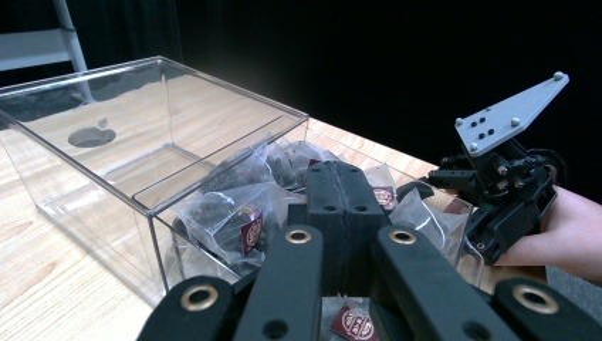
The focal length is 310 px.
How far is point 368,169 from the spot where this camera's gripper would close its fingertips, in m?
0.137

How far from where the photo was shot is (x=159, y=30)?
1985 millimetres

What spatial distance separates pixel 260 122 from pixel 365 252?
22.3 centimetres

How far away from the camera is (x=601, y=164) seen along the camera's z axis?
0.644 m

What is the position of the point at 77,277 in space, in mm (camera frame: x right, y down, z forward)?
(-172, 82, 235)

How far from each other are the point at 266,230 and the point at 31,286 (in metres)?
0.192

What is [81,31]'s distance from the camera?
5.446 ft

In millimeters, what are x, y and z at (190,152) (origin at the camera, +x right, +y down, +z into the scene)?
(-135, -22, 377)

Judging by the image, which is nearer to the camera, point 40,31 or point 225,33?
point 225,33

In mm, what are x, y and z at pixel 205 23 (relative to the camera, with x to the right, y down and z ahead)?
(-370, -568, 1182)

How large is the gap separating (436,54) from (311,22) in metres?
0.373

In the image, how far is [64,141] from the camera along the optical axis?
0.275m

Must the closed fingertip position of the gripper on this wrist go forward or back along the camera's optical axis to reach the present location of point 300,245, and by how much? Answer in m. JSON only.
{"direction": "back", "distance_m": 0.044}

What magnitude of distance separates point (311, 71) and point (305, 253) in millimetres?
954

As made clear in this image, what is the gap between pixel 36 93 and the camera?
23.6 centimetres

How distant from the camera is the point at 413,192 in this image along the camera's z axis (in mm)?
186

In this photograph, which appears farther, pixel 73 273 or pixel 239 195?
pixel 73 273

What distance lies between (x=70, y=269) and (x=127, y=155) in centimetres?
13.9

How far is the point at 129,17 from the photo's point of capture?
181.8 centimetres

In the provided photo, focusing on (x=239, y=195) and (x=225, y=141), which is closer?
(x=239, y=195)

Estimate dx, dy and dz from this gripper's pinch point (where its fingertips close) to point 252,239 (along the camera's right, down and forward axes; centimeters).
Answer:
(-3.6, 2.9, 5.2)

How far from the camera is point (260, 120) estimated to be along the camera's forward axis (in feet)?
0.936

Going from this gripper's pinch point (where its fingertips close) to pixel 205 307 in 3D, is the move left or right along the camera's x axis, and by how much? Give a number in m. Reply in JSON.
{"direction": "left", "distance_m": 0.027}

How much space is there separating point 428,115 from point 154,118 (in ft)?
2.167

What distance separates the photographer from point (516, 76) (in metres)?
0.644

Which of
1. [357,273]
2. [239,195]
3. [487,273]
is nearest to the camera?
[357,273]

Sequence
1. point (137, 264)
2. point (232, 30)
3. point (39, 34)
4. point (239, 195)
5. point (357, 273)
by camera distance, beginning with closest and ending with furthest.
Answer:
point (357, 273) < point (239, 195) < point (137, 264) < point (232, 30) < point (39, 34)
